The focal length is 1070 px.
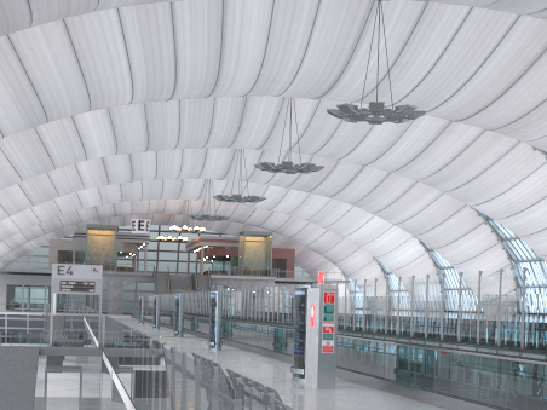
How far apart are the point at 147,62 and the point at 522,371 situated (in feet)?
117

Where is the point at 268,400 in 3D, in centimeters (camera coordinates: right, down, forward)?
(-2, 87, 471)

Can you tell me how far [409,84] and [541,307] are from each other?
116 feet

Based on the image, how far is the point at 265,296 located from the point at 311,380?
21.2 m

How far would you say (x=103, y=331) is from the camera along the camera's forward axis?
3179 cm

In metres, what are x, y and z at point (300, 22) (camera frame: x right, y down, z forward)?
(1.16, -7.66, 46.17)

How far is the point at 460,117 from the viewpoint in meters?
54.9

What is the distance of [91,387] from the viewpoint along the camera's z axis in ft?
173

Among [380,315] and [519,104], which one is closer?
[380,315]

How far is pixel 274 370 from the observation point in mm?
24115

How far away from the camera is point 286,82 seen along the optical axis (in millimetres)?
51211

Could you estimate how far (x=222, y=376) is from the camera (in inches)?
245

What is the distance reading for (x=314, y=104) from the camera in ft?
214

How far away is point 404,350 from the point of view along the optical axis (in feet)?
59.8

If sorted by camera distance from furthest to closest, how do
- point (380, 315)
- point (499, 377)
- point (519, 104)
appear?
point (519, 104)
point (380, 315)
point (499, 377)

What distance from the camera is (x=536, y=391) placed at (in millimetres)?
12919

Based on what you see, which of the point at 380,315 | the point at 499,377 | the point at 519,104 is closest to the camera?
the point at 499,377

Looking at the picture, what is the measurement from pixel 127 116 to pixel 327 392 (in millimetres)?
47654

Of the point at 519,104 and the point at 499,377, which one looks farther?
the point at 519,104

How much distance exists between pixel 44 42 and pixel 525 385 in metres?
34.6

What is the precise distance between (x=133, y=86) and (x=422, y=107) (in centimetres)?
1459

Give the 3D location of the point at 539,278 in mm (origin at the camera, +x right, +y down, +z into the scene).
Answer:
(4151, 1152, 16640)
